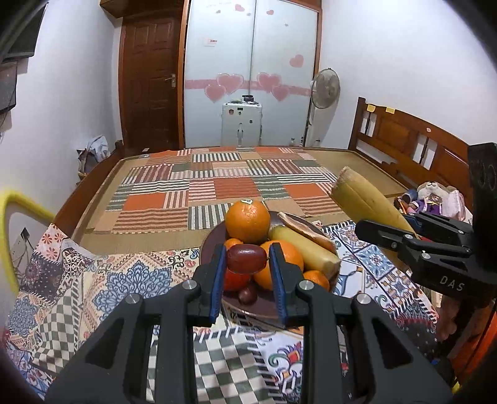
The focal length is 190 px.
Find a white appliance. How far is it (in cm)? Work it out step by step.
Location: (242, 124)
Opposite edges: (221, 123), (261, 124)
Size in the image = √((261 − 221)² + (124 − 123)²) = 40 px
Actual size ≈ 35.8 cm
Distance = focal length × actual size ÷ size in the image = 190 × 35.8 ÷ 40 = 170.0 cm
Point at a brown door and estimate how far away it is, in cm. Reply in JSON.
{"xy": [149, 83], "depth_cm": 190.4}
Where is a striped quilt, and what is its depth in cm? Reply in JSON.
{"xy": [217, 186], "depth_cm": 81.5}
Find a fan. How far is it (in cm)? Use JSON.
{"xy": [325, 84], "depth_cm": 143.5}
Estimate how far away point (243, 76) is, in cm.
171.1
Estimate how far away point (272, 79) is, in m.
1.780
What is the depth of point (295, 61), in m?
1.701
